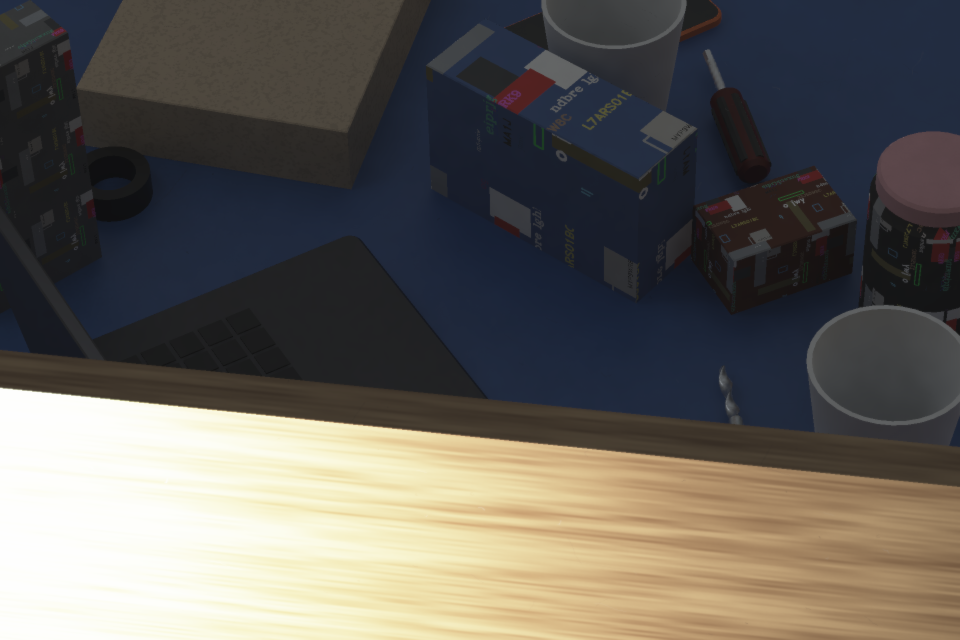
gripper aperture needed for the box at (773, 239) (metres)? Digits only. 0.07
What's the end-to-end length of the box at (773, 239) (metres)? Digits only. 0.10
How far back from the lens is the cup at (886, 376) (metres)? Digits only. 1.76
